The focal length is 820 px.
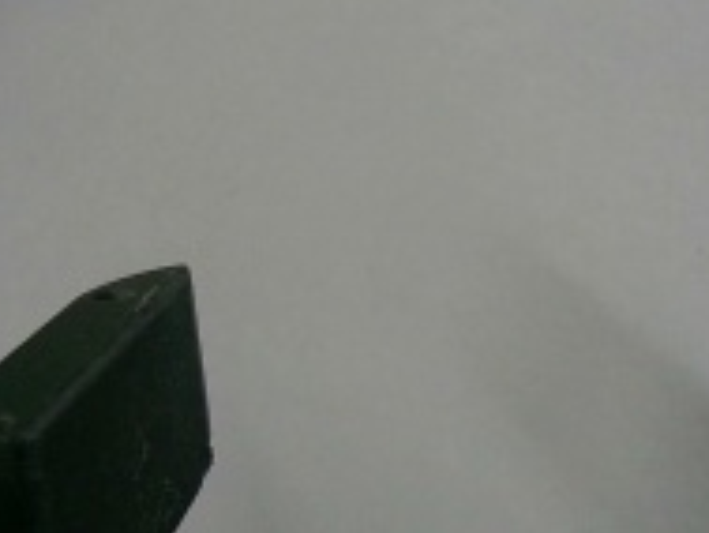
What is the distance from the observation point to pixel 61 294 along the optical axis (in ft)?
0.729

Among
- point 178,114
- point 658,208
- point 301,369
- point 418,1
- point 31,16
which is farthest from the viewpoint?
point 31,16

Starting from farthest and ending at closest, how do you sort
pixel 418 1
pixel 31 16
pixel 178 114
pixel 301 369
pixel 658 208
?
pixel 31 16 → pixel 178 114 → pixel 418 1 → pixel 301 369 → pixel 658 208

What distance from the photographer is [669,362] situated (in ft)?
0.452

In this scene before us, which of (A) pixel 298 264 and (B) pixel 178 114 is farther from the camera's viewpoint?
(B) pixel 178 114

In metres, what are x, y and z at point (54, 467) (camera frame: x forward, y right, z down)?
(0.074, -0.026, 0.018)

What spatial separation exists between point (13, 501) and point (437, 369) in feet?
0.321

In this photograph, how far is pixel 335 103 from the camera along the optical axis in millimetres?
210

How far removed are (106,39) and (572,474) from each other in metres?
0.206

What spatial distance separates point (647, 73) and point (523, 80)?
0.028 metres

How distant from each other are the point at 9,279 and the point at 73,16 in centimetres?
10.0

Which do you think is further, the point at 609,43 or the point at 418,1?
the point at 418,1

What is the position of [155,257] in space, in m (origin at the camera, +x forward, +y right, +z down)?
(0.212, -0.049, -0.002)

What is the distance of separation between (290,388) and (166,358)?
0.257 feet

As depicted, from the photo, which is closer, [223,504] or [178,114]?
[223,504]

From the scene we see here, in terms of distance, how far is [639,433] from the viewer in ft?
0.439

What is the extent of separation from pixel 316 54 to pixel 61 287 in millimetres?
90

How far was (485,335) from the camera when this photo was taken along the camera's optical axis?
15.8 centimetres

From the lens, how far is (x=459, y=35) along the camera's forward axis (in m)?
0.202

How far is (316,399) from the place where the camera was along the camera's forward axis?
0.554 feet

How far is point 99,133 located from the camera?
249 millimetres

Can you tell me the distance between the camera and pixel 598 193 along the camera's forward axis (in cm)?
16.2

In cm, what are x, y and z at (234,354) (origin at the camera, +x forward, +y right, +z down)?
(18.4, -2.6, 2.0)
